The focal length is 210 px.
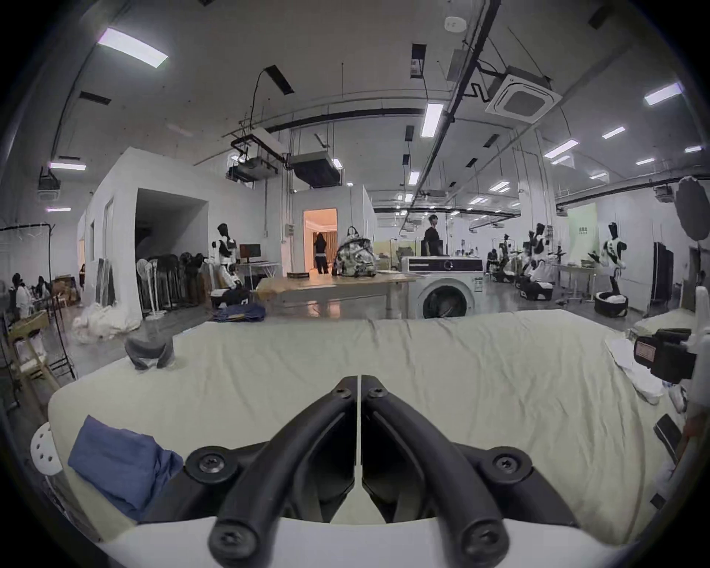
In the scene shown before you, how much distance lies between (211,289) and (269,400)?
5007 mm

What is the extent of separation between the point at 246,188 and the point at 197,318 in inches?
167.63

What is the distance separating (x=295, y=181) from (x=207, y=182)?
3.254m

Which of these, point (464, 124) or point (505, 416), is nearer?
point (505, 416)

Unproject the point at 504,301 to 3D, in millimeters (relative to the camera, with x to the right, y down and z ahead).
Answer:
(3000, 347, 3537)

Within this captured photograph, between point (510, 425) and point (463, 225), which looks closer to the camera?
point (510, 425)

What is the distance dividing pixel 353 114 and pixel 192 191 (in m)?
3.824

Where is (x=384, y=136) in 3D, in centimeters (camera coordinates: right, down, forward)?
(101.9, -526.4, 625.8)

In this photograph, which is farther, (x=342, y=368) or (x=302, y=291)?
(x=302, y=291)

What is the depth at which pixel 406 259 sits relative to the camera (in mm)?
1494

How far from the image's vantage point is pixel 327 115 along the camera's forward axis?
3.363m

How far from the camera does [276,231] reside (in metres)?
5.989

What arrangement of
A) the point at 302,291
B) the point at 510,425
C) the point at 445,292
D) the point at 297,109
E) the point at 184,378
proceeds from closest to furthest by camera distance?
the point at 510,425 < the point at 184,378 < the point at 302,291 < the point at 445,292 < the point at 297,109

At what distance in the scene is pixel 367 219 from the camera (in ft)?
22.731

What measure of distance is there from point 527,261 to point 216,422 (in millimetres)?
6169

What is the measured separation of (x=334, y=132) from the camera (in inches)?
233.18

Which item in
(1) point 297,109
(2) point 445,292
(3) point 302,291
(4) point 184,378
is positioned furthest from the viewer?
(1) point 297,109

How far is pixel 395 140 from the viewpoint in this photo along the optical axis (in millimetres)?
6455

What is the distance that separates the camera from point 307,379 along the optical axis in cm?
49.4

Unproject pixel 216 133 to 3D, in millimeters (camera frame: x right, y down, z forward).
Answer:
(-4325, -4697, 4474)

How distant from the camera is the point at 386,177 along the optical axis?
8190mm

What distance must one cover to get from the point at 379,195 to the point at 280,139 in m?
4.652

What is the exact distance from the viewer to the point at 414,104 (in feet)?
12.333
